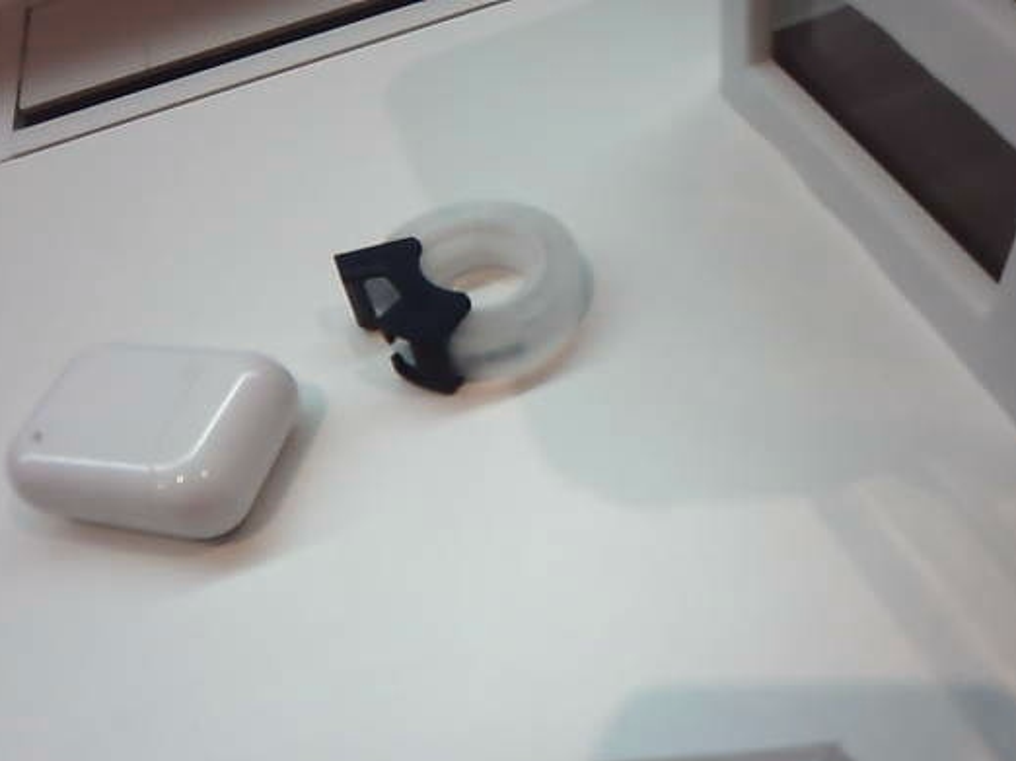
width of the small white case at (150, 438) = 0.052 m.
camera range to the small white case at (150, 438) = 0.178 m.
